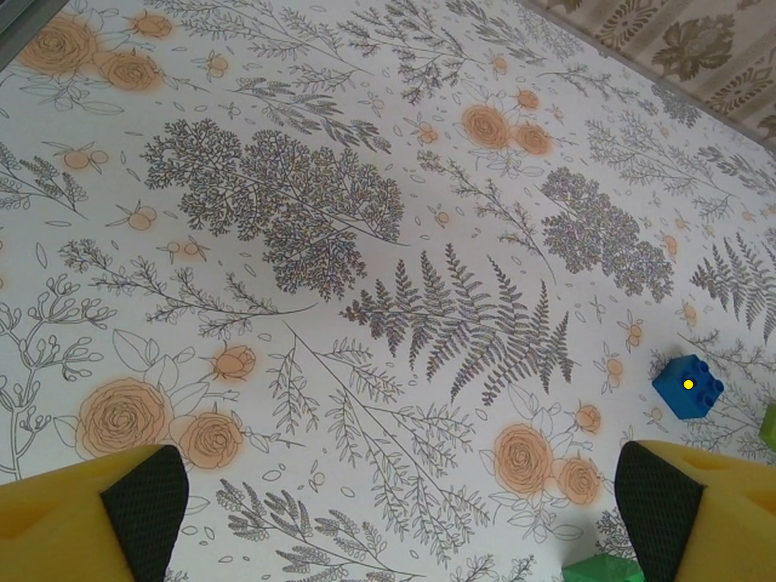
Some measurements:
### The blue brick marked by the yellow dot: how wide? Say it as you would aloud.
four centimetres

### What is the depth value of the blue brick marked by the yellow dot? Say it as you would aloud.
thirty-two centimetres

